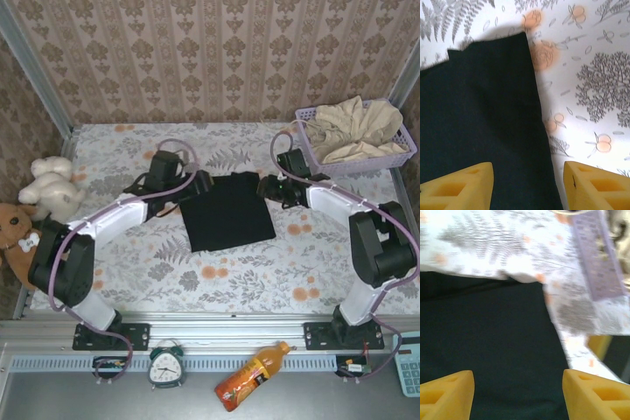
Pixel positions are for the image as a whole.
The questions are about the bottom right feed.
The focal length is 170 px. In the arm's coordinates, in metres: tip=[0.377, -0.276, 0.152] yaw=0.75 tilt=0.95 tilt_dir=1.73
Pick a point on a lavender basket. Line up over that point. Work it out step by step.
Lavender basket: at (601, 262)
Spot straight below the gripper: (449, 372)
Error right in the picture ≈ 0.308 m
Error up in the picture ≈ 0.234 m
Picture right, in the arm's axes = (cos(yaw), sin(yaw)) = (cos(0.75), sin(0.75)) = (0.732, 0.682)
Picture up, in the arm's axes = (-sin(yaw), cos(yaw)) = (-0.682, 0.732)
Move = error right * picture right + error up * picture up = 0.308 * (0.732, 0.682) + 0.234 * (-0.682, 0.732) = (0.066, 0.381) m
Target = tip + move = (0.377, -0.276) + (0.066, 0.381) = (0.443, 0.105) m
Length of the move = sqrt(0.066^2 + 0.381^2) = 0.387 m
Already lined up (within 0.02 m)? 0.387 >= 0.02, so no
